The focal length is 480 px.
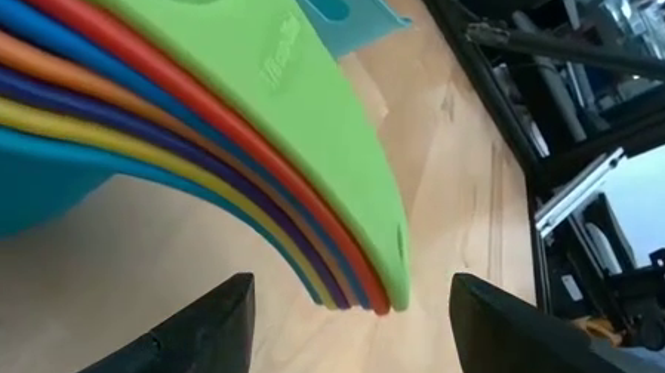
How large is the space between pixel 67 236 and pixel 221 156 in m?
0.068

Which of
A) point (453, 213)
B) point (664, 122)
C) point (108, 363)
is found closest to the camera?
point (108, 363)

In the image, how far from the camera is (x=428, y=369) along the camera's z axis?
242 mm

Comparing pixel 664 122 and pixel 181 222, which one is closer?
pixel 181 222

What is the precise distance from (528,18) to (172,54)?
39.62 inches

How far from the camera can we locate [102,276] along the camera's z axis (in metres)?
0.122

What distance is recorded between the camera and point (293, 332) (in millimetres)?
173

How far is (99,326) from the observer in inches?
4.53

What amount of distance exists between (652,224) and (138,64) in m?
3.339

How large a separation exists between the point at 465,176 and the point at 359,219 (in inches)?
13.97

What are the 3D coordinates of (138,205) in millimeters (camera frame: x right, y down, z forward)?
(-58, 6, 141)

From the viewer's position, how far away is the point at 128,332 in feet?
0.395

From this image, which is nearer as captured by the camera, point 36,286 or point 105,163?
point 105,163

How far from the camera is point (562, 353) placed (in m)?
0.069

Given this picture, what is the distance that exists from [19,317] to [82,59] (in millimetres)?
72

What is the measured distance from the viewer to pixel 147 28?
6.0cm

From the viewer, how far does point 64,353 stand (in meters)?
0.105

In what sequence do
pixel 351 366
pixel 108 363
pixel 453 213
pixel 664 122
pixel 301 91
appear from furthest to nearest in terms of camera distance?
pixel 664 122 > pixel 453 213 > pixel 351 366 > pixel 301 91 > pixel 108 363

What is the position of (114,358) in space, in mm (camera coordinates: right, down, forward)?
(-30, 24, 64)

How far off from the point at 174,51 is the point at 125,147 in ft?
0.054

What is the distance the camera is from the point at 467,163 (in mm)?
449

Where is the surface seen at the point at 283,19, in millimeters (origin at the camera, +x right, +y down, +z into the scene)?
(-9, -31, 91)

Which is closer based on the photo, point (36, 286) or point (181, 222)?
point (36, 286)
